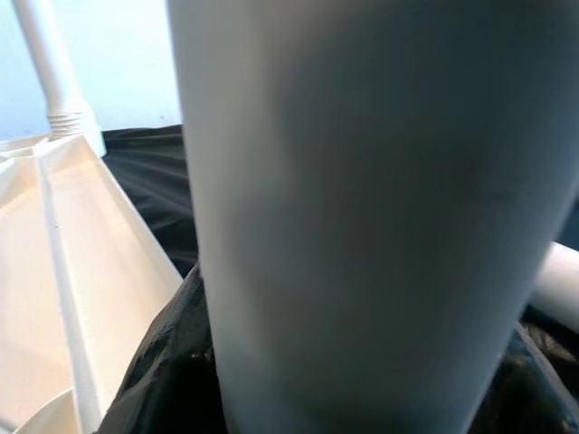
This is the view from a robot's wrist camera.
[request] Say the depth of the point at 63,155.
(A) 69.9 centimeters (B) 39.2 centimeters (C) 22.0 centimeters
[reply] (B)
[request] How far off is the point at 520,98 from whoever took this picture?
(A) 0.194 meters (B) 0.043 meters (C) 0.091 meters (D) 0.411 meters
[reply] (B)
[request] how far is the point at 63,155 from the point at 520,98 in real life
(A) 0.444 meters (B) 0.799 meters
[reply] (A)
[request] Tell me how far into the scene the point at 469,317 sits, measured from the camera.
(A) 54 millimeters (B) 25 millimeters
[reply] (A)
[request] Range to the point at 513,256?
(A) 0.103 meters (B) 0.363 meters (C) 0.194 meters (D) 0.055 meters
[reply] (D)
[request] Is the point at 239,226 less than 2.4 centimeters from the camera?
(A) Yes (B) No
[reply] (B)
